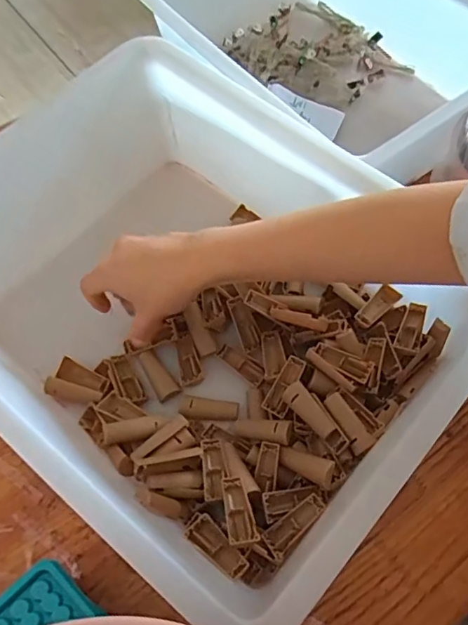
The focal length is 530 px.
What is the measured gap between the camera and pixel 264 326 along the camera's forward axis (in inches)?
18.76

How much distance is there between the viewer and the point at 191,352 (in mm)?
482

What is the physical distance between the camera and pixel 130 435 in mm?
429

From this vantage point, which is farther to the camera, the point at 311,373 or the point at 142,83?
the point at 142,83

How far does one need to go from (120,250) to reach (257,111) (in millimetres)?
163

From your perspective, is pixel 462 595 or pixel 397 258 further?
pixel 462 595

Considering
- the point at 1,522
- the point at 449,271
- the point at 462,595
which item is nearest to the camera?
the point at 449,271

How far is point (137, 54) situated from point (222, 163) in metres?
0.116

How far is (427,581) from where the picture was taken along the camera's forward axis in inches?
15.19

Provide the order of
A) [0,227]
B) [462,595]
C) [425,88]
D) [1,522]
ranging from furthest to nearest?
1. [425,88]
2. [0,227]
3. [1,522]
4. [462,595]

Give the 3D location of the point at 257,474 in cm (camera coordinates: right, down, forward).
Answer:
(2.1, 12.8, 41.0)

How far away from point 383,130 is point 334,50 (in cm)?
13.4

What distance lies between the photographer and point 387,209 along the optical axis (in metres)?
0.328

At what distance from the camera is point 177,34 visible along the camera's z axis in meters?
0.554

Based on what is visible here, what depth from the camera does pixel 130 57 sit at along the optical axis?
1.629ft

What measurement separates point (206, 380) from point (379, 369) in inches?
5.95

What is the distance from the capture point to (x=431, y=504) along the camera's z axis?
0.412m

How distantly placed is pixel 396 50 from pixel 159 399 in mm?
512

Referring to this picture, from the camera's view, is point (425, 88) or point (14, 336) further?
point (425, 88)

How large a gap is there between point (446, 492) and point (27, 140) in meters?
0.473

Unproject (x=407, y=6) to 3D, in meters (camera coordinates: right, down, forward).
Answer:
(0.205, -0.351, 0.617)

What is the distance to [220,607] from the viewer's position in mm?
284

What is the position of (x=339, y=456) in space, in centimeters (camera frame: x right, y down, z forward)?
(8.3, 11.3, 39.9)
